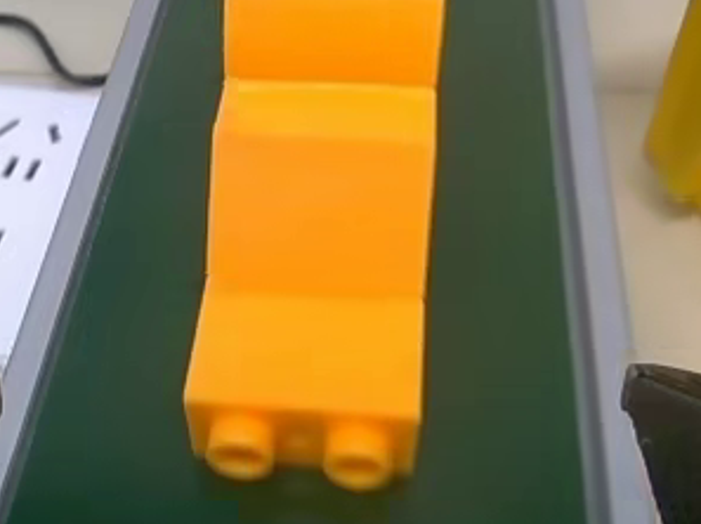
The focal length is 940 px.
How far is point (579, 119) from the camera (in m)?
0.170
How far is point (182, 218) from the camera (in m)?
0.155
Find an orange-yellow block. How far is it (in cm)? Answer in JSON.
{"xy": [326, 171], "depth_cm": 12.3}
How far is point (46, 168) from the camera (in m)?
0.241
